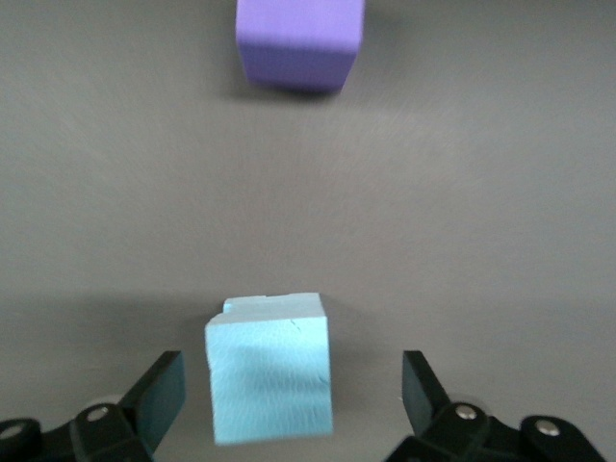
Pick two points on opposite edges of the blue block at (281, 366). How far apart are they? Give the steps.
Real size ≈ 5.7 cm
Edge pixels: (209, 373), (329, 362)
Apparent size = √((329 − 209)² + (373 − 362)²) = 121 px
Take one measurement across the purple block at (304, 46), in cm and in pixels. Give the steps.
Real size ≈ 6.8 cm
Edge pixels: (238, 46), (359, 46)
Apparent size = 359 − 238 = 121 px
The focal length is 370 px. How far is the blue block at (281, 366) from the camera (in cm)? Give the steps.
Distance from the camera = focal length × real size / apparent size = 370 × 5.7 / 121 = 17.4 cm
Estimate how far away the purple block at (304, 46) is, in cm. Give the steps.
Distance from the camera = focal length × real size / apparent size = 370 × 6.8 / 121 = 20.8 cm
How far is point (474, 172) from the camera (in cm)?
26.7
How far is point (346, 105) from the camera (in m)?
0.259
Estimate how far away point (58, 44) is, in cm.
24.1
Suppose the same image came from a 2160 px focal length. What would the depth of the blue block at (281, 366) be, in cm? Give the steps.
Distance from the camera = focal length × real size / apparent size = 2160 × 5.7 / 121 = 101.8 cm
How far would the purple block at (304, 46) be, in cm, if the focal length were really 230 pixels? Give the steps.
Distance from the camera = focal length × real size / apparent size = 230 × 6.8 / 121 = 12.9 cm
